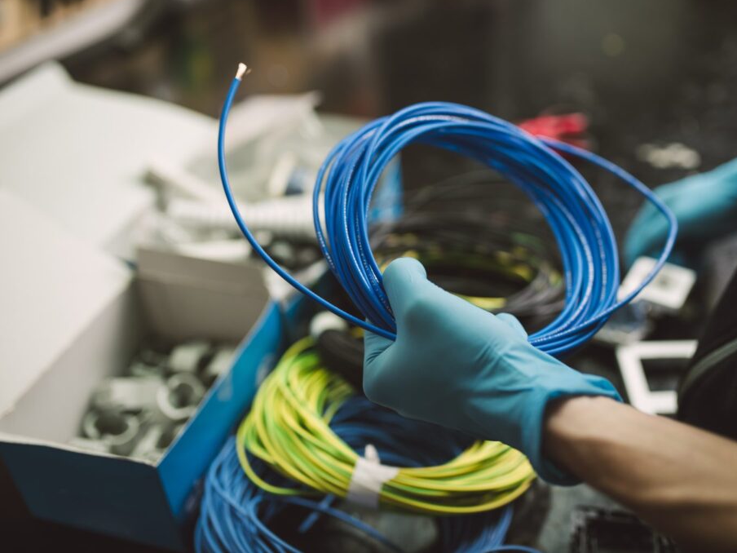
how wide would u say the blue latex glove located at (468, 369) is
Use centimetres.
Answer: Best guess: 8.0 centimetres.
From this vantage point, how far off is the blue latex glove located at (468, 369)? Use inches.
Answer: It's 23.3 inches away.
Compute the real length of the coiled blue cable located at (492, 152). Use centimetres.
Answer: 35.8 centimetres.
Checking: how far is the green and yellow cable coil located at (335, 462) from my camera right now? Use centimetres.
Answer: Around 70.2 centimetres.
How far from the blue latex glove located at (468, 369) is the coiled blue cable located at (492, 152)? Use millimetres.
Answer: My estimate is 241 millimetres.
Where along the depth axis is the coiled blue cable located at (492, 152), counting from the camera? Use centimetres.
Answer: About 76.9 centimetres.
